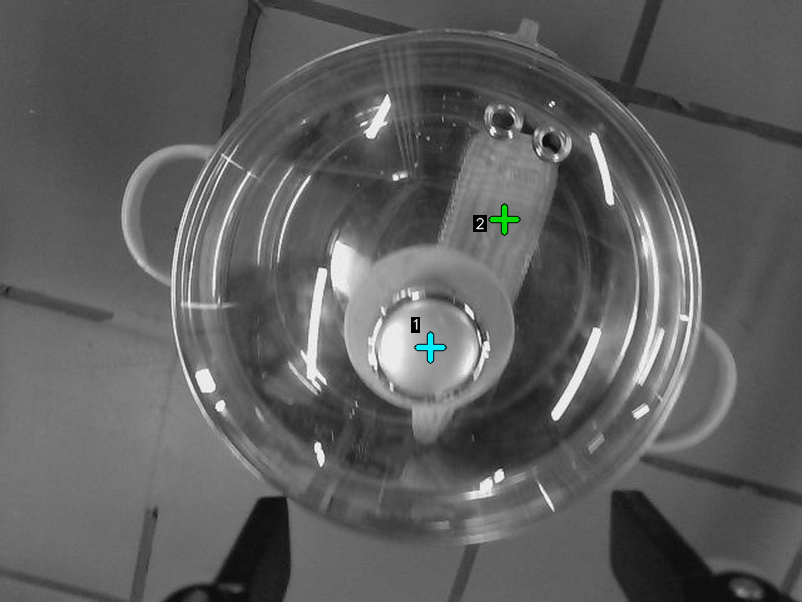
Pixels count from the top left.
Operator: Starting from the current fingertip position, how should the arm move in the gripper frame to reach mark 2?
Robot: Looks like 40 mm right, 83 mm up and 151 mm forward.
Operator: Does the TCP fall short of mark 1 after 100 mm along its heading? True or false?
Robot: False.
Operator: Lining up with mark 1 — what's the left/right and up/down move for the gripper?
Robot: Move the gripper 2 mm left and 36 mm up.
